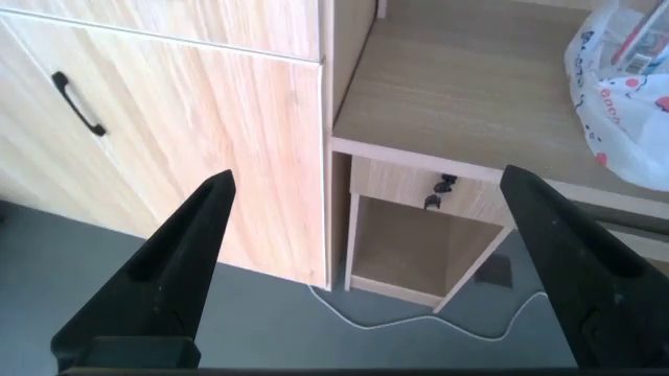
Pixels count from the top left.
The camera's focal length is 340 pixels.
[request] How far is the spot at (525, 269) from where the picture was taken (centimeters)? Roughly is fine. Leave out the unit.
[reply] 113
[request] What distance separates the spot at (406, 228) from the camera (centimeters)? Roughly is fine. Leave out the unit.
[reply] 105
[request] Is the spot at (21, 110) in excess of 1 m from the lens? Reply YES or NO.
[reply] NO
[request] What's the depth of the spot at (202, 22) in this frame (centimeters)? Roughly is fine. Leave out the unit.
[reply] 38
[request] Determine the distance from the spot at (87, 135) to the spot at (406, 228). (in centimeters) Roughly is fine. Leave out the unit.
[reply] 82
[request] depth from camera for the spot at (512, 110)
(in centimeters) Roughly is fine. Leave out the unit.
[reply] 51
